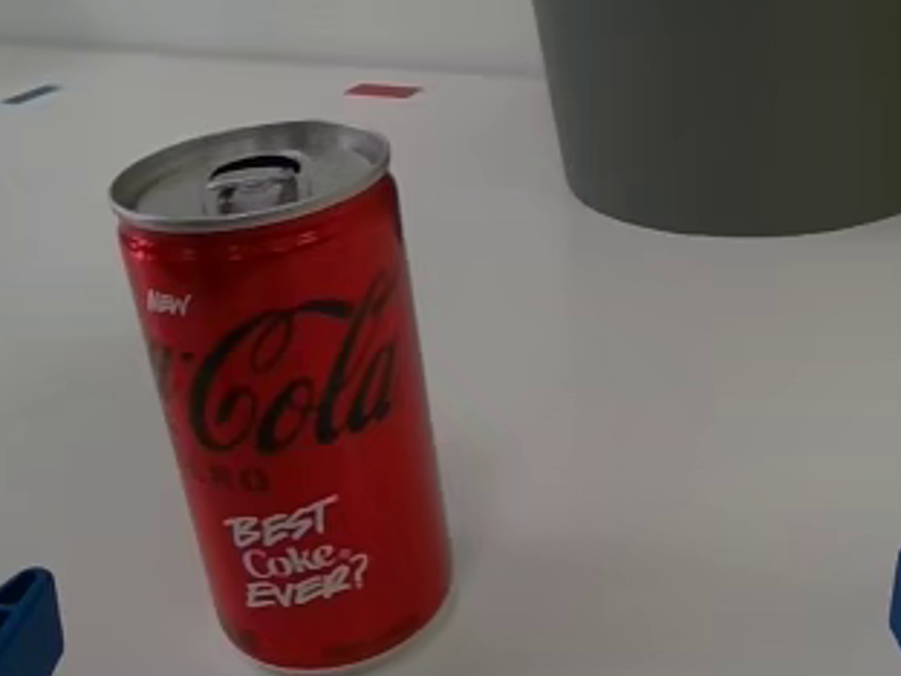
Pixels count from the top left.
* **the can at [290, 397] len:** 108 millimeters
* **camera range to the can at [290, 397]:** 200 millimeters
* **width of the can at [290, 397]:** 49 millimeters
